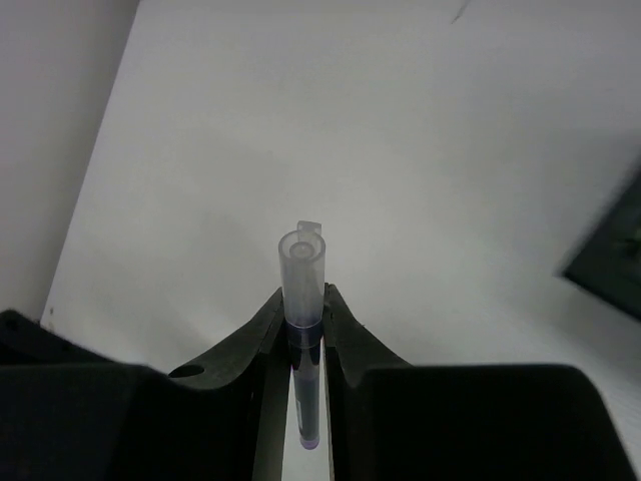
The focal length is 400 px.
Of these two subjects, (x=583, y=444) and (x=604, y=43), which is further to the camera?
(x=604, y=43)

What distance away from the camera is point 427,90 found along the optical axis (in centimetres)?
31.0

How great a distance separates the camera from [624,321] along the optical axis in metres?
0.222

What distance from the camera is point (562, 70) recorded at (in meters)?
0.256

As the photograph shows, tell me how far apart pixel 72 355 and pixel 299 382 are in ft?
0.633

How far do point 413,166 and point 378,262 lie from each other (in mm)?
80

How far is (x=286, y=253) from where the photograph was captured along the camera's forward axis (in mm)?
107

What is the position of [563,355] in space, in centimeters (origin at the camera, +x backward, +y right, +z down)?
(-23.7, 14.6, 6.8)

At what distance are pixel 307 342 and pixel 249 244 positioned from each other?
0.958 ft

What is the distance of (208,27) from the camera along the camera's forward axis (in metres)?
0.495

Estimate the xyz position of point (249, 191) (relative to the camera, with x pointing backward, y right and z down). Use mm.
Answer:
(-414, -76, -54)

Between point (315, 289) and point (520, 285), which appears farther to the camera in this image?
point (520, 285)

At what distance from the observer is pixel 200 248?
45.0 centimetres

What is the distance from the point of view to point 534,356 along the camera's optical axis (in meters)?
0.246

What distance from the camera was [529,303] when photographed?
0.252m

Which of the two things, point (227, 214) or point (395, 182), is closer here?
point (395, 182)

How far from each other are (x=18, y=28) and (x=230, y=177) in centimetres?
43.9

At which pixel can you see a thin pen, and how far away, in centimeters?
(303, 331), 12.0 centimeters
